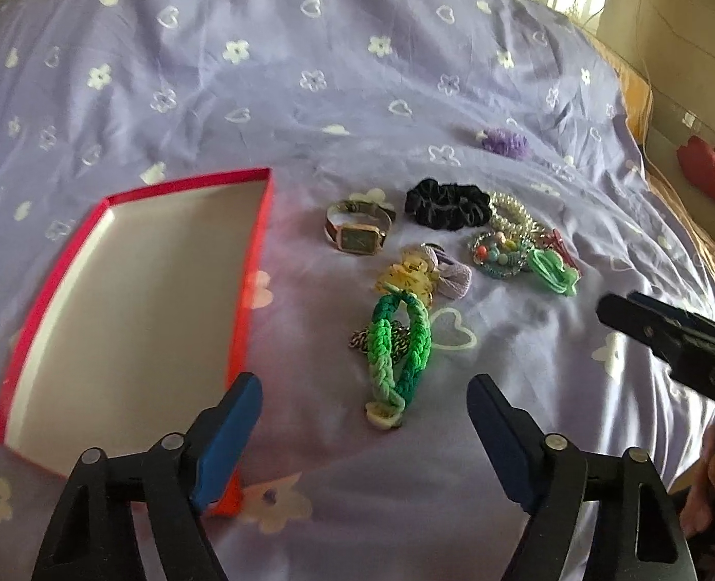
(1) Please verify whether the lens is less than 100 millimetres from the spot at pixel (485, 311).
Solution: No
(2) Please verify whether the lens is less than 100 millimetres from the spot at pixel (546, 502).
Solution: Yes
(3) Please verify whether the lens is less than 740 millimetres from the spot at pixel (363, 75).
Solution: Yes
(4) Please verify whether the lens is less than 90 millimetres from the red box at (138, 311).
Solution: No
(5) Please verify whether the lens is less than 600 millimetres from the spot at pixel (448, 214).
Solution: Yes
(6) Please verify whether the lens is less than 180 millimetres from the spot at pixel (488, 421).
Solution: Yes
